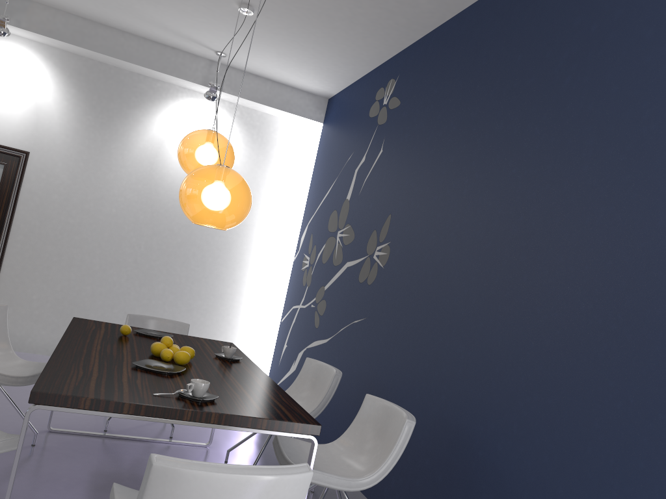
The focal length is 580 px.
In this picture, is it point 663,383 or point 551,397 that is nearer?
point 663,383

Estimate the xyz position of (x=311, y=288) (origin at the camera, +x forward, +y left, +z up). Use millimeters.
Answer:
(5909, 217, -396)

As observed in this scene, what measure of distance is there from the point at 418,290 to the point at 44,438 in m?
2.64

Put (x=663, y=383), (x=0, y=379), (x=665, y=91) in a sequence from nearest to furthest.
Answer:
(x=663, y=383) < (x=665, y=91) < (x=0, y=379)

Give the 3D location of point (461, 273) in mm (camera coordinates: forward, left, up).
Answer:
(3448, -768, -142)

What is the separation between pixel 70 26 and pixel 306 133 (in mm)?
2767

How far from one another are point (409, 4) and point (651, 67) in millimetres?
2205

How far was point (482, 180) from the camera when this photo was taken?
345 cm

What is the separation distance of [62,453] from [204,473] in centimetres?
247

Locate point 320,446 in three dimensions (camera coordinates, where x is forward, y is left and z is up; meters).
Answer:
(3.19, 0.07, -1.09)

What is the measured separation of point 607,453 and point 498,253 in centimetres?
121

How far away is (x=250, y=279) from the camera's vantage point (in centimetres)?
686

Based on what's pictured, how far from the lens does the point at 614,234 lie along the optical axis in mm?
2442

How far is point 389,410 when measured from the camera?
311 cm

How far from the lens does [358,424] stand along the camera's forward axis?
324cm

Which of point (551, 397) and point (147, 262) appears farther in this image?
point (147, 262)

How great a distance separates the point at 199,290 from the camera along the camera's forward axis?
21.8 feet

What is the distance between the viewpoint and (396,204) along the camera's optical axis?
4.49 metres

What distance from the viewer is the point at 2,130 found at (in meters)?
5.93

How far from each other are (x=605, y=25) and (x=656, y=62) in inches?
17.5

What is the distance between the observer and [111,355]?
9.72ft

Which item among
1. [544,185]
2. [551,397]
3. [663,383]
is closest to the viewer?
[663,383]
